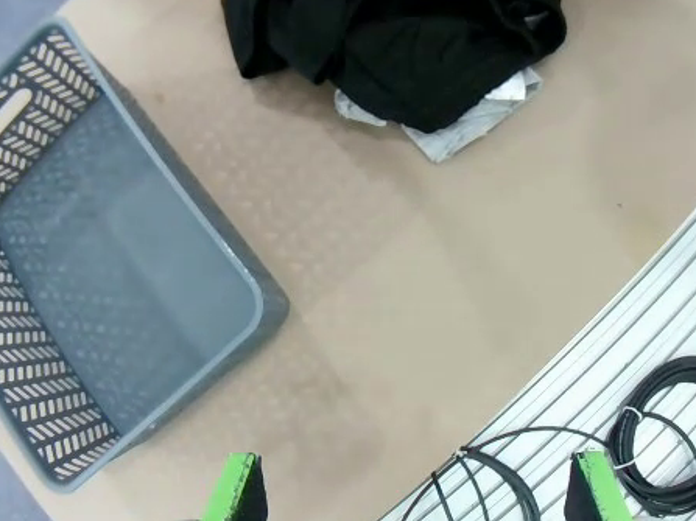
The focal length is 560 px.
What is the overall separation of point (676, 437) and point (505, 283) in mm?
322

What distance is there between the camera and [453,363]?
44.4cm

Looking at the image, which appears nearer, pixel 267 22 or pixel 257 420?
pixel 267 22

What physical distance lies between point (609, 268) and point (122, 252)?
422 millimetres

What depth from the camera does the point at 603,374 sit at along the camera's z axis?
1.851 feet

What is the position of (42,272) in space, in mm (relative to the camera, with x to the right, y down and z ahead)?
(-294, 10, 488)

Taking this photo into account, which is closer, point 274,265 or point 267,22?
point 267,22

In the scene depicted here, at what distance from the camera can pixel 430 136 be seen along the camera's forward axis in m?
0.447

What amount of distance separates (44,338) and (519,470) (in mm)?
502

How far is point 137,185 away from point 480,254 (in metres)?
0.305

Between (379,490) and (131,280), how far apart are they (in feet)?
0.916

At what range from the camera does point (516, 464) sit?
1.861 feet

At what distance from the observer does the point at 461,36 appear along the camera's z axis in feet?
1.323

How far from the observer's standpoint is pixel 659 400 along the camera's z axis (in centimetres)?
55.1

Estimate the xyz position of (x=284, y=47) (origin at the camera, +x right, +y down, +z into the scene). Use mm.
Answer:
(-50, -162, 407)

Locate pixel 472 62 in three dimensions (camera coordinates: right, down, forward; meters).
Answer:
(0.093, -0.151, 0.405)

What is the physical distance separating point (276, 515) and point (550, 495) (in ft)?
1.012

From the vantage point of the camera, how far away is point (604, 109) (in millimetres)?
446

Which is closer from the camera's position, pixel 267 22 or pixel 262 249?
pixel 267 22

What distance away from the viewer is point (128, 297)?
47.5cm

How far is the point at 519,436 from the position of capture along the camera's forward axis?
56.9cm

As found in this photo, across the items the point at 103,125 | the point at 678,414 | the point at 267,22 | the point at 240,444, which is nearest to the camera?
the point at 267,22

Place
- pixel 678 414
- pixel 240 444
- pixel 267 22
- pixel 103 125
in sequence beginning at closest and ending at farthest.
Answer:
pixel 267 22 < pixel 240 444 < pixel 103 125 < pixel 678 414
